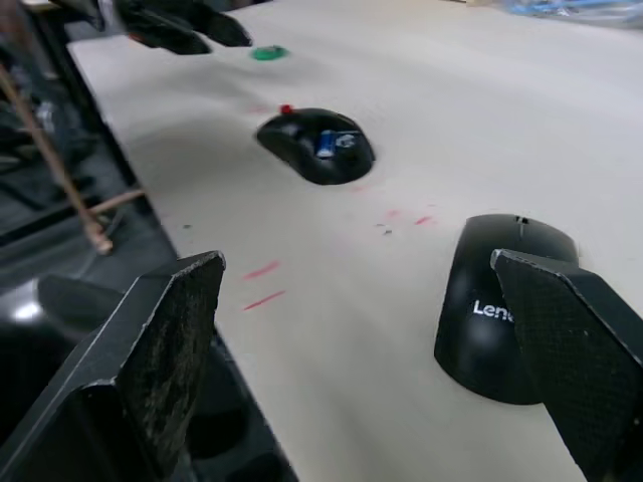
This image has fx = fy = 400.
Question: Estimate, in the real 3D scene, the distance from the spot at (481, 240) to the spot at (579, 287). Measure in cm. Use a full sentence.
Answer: A straight line from the spot at (481, 240) to the spot at (579, 287) would be 12.3 cm long.

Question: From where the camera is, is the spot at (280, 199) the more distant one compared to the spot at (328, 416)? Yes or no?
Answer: yes

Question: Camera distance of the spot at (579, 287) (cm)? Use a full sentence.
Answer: Looking through the camera, the spot at (579, 287) is about 7.2 cm away.

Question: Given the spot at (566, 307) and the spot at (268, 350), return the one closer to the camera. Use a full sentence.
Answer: Measured from the camera, the closer of the spot at (566, 307) and the spot at (268, 350) is the spot at (566, 307).

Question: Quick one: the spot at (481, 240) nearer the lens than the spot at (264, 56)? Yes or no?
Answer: yes

